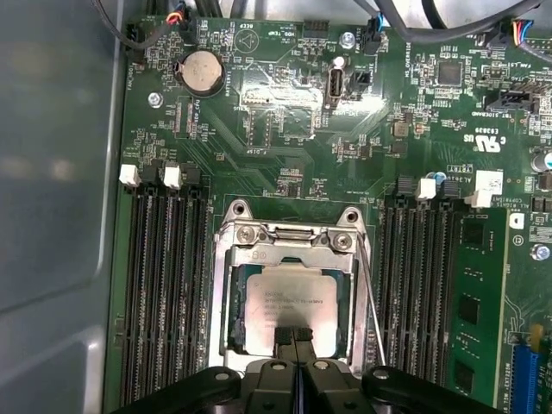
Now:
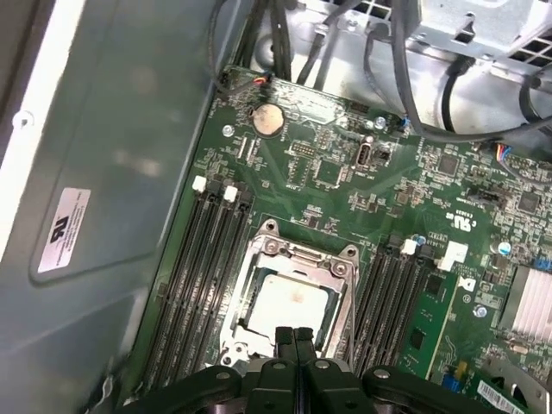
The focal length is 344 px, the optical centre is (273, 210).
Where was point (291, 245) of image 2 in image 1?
[271, 226]
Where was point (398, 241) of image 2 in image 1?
[410, 186]
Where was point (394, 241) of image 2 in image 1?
[405, 187]
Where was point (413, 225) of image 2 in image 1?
[424, 162]
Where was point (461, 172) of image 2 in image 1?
[470, 78]
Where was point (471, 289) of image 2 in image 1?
[521, 226]
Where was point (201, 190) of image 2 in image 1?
[133, 182]
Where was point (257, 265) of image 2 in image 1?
[233, 263]
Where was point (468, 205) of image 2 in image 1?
[490, 118]
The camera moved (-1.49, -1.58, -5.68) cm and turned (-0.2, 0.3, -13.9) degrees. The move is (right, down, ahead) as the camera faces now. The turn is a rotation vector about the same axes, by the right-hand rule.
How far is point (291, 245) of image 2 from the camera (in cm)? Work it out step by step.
Match in image 1: (271, 226)
Lens distortion: small
With the camera's turn undone = (271, 226) rotated by (0.2, -0.3, 13.9) degrees = (266, 224)
Disparity in x = 266 - 291 = -25 px
Pixels from centre = 266 - 273 = -7 px
Depth = (focal length * move right - pixels from centre * move ahead) / disparity = (344 * (-1.49) - (-7) * (-5.68)) / (-25) = (-512.56 - 39.76) / (-25) = -552.32 / (-25) = 22.1 cm
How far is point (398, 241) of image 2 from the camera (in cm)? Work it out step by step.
Match in image 1: (410, 186)
Lens distortion: small
With the camera's turn undone = (410, 186) rotated by (0.2, -0.3, 13.9) degrees = (410, 218)
Disparity in y = 218 - 241 = -23 px
Pixels from centre = 218 - 210 = 8 px
Depth = (focal length * move down - pixels from centre * move ahead) / disparity = (344 * (-1.58) - 8 * (-5.68)) / (-23) = (-543.52 - (-45.44)) / (-23) = -498.08 / (-23) = 21.7 cm
